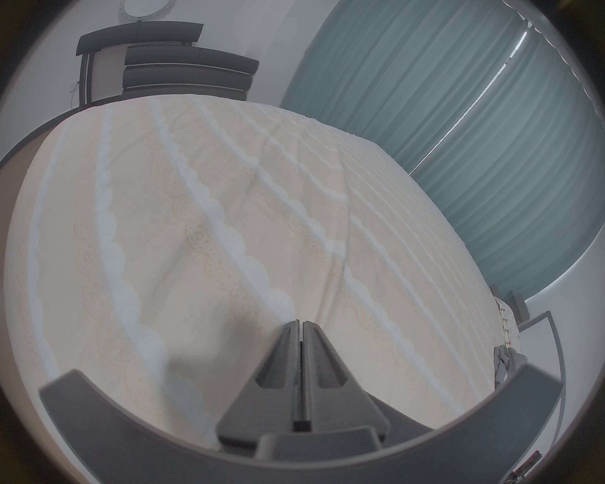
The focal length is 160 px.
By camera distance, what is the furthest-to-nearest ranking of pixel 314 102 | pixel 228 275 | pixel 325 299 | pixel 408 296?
pixel 314 102, pixel 408 296, pixel 325 299, pixel 228 275

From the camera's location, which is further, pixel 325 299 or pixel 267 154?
pixel 267 154

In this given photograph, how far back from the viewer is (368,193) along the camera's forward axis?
288 millimetres

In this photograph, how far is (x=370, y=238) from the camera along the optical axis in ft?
0.659

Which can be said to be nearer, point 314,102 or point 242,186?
point 242,186

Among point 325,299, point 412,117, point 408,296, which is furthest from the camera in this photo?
point 412,117

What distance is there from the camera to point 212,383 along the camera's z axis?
0.206 ft

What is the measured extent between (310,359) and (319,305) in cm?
5.7

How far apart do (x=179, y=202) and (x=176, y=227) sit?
0.025 meters

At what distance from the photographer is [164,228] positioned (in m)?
0.092

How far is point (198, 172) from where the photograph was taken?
0.440 ft

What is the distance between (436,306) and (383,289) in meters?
0.135

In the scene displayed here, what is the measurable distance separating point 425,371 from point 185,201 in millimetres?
291

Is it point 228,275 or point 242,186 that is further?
point 242,186

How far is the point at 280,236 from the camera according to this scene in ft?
0.446

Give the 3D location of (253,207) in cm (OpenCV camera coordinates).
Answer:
(-4.3, -3.0, 14.0)

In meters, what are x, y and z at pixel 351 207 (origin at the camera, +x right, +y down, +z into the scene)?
(0.069, -0.048, 0.220)

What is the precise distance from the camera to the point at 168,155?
127 millimetres

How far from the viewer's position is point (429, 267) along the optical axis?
25.4 centimetres

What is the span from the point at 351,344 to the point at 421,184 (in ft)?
4.793

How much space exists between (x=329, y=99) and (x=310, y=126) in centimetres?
139.4

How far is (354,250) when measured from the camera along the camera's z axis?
17.2cm

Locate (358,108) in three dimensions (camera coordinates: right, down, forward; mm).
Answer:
(503, -1184, 1149)
